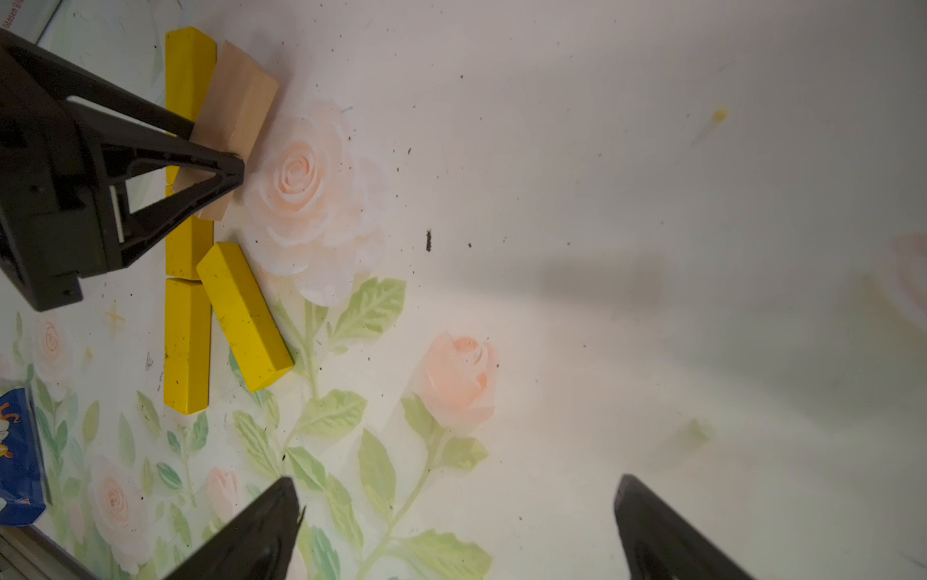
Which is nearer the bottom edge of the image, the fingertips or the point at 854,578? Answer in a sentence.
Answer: The point at 854,578 is closer to the bottom edge than the fingertips.
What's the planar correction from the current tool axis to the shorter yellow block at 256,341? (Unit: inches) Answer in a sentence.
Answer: It's 5.1 inches left and 1.0 inches down.
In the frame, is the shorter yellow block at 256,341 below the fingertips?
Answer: No.
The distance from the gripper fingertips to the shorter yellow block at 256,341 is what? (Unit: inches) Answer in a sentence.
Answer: I'd put it at 6.8 inches.
